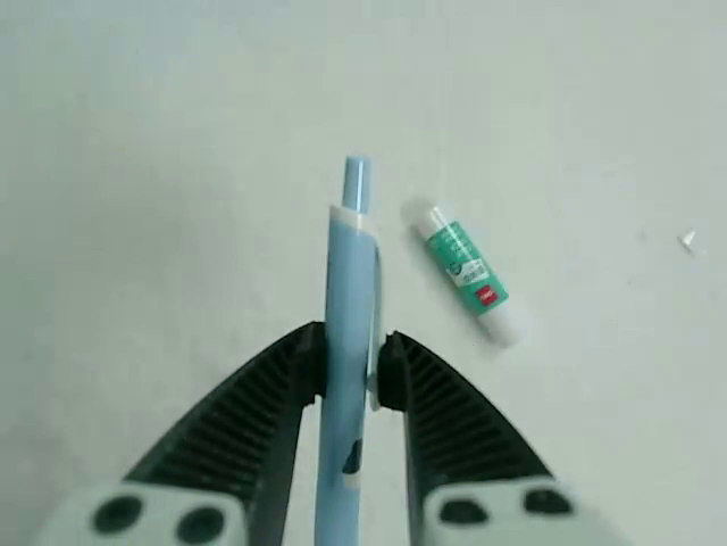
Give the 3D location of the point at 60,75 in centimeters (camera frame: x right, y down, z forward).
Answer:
(-17.2, -10.9, 28.1)

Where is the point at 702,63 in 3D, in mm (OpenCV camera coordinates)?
(190, -122, 297)

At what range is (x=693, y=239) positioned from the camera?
0.286 metres

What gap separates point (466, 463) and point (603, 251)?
0.228 m

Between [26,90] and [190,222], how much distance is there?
11.7cm

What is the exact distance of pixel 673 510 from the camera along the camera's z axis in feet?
0.884

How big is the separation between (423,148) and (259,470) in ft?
0.751

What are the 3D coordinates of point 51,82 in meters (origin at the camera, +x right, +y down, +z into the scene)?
(-0.177, -0.105, 0.281)

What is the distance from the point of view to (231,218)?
277 mm

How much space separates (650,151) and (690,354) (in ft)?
0.373

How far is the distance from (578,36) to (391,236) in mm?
159

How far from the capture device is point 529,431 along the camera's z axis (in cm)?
27.1

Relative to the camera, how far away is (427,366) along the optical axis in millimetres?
117

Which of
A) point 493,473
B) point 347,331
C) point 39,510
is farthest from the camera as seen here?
point 39,510

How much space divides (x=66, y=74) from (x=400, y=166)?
19.0 cm

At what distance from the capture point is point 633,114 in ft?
0.958

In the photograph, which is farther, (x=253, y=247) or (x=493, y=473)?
(x=253, y=247)

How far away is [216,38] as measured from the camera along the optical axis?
0.942 feet

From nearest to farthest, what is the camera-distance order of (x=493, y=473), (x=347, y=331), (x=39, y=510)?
(x=493, y=473) → (x=347, y=331) → (x=39, y=510)

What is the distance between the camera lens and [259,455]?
0.292 ft

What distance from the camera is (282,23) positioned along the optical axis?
0.290 m
